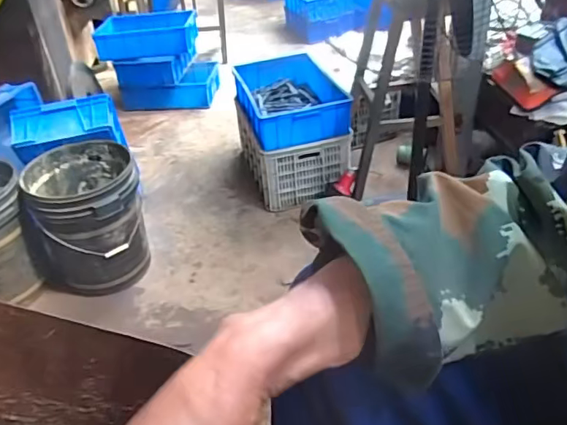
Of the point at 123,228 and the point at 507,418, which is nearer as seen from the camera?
the point at 507,418

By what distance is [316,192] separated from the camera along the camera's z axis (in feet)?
6.934

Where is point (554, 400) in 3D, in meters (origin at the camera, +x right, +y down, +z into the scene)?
(0.178, 0.124, 0.361)

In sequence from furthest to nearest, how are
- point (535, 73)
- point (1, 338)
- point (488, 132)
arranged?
point (488, 132) → point (535, 73) → point (1, 338)

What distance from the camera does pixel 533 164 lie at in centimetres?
33.0

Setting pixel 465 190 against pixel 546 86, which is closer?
pixel 465 190

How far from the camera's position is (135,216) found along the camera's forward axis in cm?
171.5

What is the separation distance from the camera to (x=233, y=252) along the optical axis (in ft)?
6.273

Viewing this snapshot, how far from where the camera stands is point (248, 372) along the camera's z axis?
27.4cm

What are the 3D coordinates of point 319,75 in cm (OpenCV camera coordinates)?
(16.2, -63.6, 236.3)

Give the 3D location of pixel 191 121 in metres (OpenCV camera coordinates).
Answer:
(-0.534, -0.525, 2.890)

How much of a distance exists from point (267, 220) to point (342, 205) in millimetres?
1731

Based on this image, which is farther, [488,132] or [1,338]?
[488,132]

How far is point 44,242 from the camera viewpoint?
1.610m

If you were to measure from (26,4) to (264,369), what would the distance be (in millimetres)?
2582

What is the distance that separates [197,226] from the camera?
2085 millimetres

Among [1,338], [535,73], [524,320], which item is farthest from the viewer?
[535,73]

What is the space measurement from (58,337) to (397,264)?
300mm

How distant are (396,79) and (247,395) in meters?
2.327

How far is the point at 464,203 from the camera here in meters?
0.342

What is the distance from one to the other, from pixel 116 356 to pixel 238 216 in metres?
1.678

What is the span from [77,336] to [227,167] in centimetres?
198.6

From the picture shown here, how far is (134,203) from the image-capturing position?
166.9 cm
